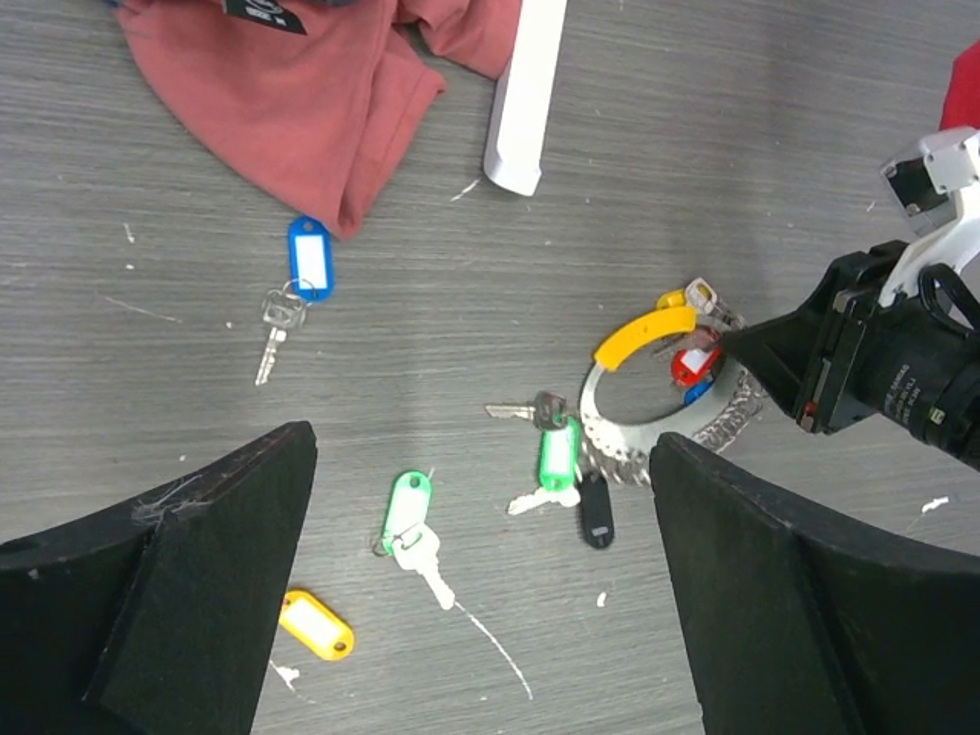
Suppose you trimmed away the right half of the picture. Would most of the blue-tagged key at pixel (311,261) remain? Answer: yes
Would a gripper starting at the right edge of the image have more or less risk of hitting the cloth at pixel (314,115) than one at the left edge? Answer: less
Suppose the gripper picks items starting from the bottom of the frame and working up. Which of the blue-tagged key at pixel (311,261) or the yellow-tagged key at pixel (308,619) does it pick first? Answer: the yellow-tagged key
